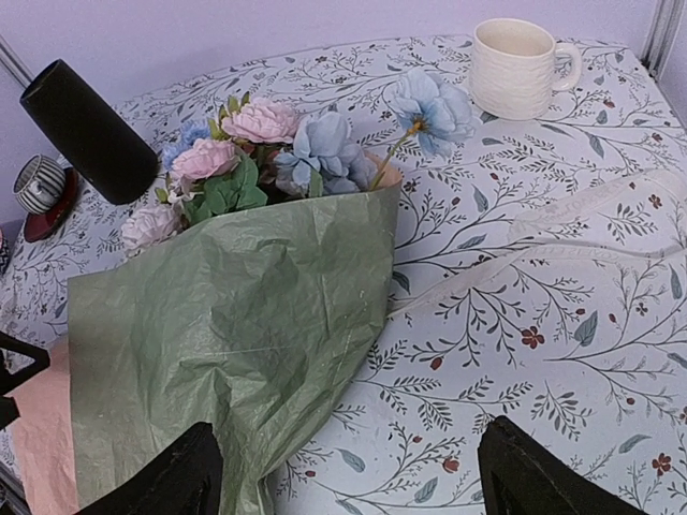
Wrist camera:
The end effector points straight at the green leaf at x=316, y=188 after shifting 2.1 cm left and 2.1 cm up.
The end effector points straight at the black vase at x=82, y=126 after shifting 31.1 cm left and 8.3 cm up.
